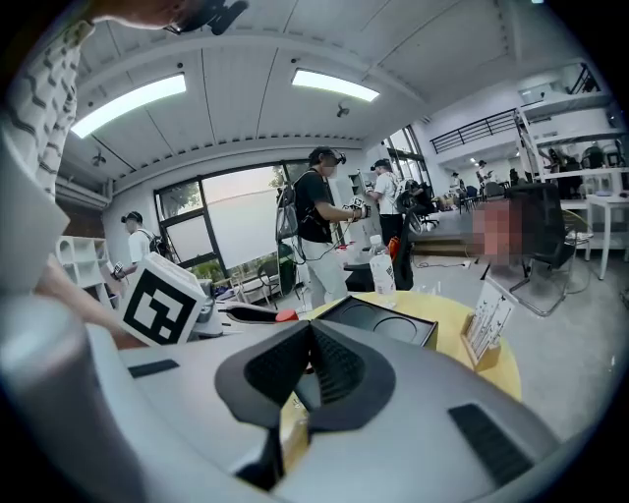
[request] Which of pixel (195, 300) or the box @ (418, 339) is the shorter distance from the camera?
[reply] Pixel (195, 300).
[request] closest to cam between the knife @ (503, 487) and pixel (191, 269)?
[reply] I don't see any knife in this image.
